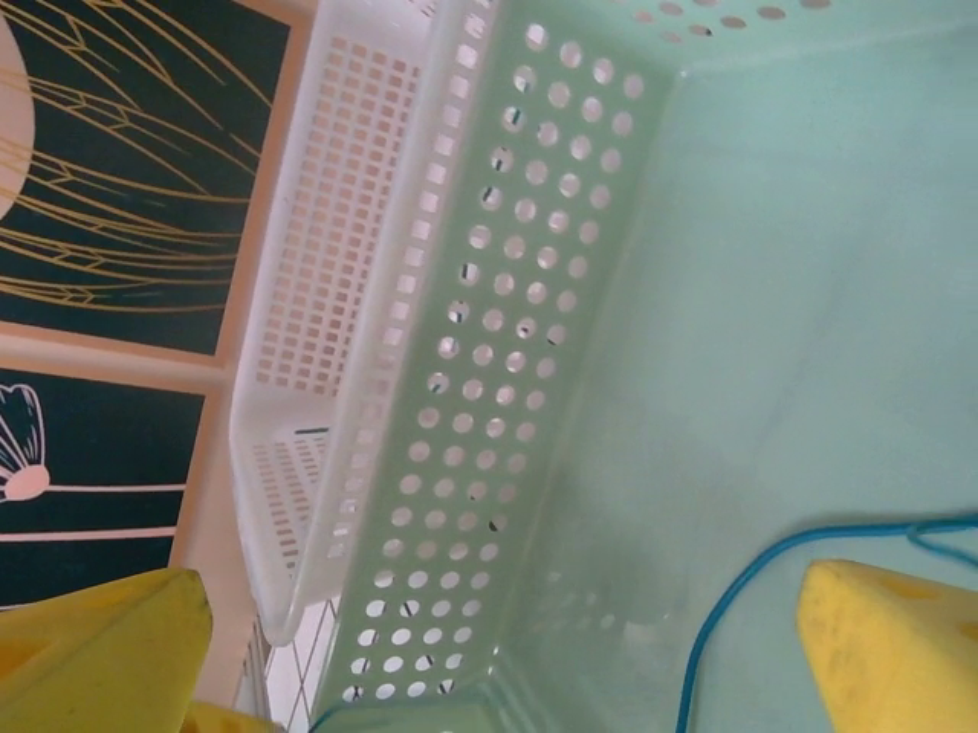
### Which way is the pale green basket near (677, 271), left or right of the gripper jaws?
Right!

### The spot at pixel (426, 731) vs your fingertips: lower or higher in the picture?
The spot at pixel (426, 731) is lower in the picture.

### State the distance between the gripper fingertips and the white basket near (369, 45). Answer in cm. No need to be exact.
Approximately 41 centimeters.

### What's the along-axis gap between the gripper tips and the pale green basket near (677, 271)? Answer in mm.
I'd say 153 millimeters.

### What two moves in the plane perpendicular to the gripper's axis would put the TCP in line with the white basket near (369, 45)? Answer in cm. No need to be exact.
It's 8 centimeters to the left and 9 centimeters up.

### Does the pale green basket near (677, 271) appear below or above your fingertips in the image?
In the image, the pale green basket near (677, 271) is above the fingertips.

